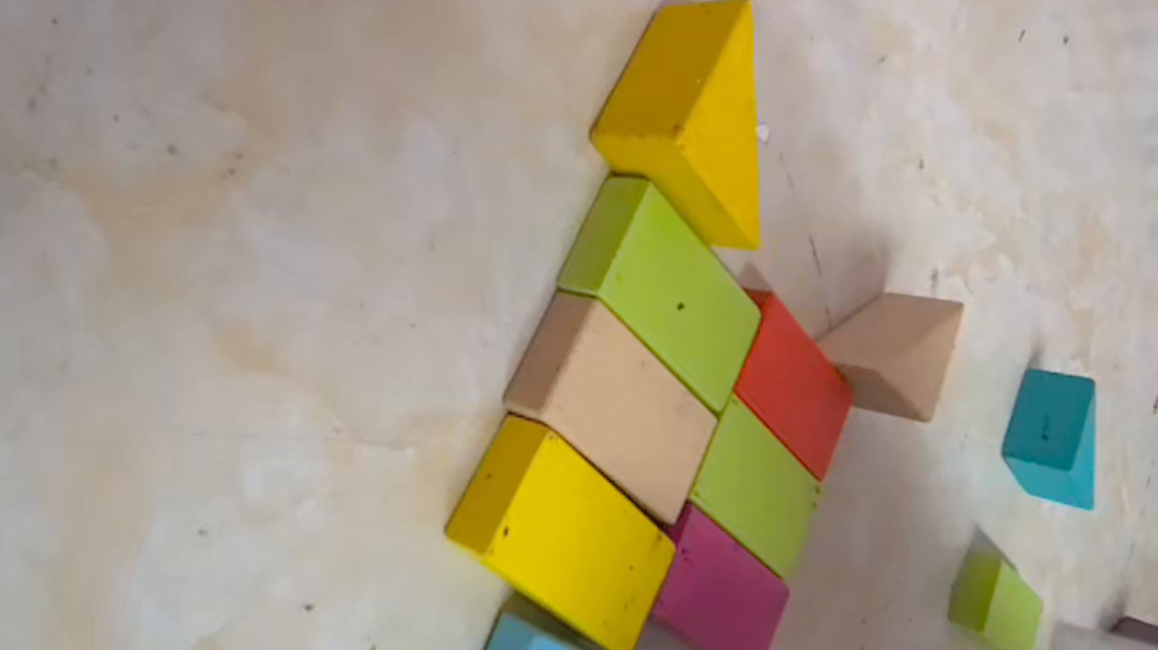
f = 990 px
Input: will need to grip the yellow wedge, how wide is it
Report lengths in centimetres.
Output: My estimate is 3.9 centimetres.
